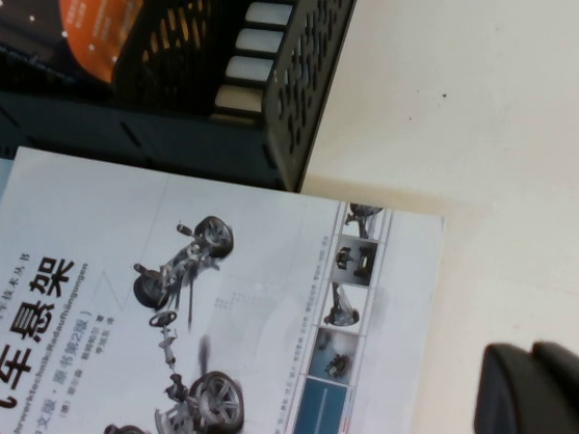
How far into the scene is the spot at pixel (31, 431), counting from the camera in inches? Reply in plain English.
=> It's about 13.0 inches away.
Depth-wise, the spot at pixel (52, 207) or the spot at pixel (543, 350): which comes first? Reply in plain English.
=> The spot at pixel (543, 350) is closer.
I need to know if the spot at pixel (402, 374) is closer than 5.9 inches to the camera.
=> No
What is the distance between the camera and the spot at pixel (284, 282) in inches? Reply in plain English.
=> Somewhere near 13.5 inches.
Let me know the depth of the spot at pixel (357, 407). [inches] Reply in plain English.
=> It's roughly 12.2 inches from the lens.
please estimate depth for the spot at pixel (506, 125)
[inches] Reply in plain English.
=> 15.5 inches.
